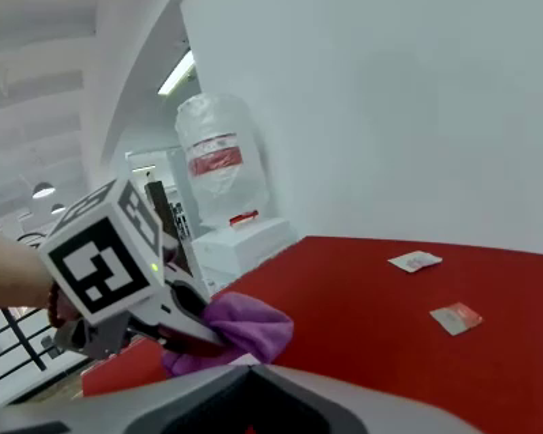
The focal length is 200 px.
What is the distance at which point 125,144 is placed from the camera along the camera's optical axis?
363.1 centimetres

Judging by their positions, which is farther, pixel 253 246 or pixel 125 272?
pixel 253 246

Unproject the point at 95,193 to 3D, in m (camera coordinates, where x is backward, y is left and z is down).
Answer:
(-0.124, 0.128, -0.024)

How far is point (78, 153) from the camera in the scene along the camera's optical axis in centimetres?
371.2

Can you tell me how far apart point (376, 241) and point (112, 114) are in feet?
8.943

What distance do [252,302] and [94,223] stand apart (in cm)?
17.5

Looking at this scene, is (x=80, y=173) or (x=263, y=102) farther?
(x=80, y=173)

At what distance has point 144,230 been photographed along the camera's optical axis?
12.8cm

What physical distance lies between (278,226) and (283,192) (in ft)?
0.508

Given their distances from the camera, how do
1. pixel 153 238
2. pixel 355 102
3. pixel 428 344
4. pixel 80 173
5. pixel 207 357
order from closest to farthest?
1. pixel 153 238
2. pixel 207 357
3. pixel 428 344
4. pixel 355 102
5. pixel 80 173

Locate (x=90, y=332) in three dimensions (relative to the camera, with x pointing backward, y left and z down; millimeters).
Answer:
(-109, 145, 86)

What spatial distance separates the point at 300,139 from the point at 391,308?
599mm

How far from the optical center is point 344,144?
63.2 cm

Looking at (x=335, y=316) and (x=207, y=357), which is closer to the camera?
(x=207, y=357)

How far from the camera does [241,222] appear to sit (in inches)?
27.34

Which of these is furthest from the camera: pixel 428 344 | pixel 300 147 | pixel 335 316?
pixel 300 147

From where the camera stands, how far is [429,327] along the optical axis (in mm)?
242

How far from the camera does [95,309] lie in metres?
0.096

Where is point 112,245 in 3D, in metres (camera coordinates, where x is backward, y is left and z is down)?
(-0.099, 0.093, 0.013)

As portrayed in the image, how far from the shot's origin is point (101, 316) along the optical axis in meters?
0.098

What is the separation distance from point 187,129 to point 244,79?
0.359 meters

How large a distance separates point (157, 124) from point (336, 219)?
4.520 meters

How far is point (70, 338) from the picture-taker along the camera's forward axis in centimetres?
11.4
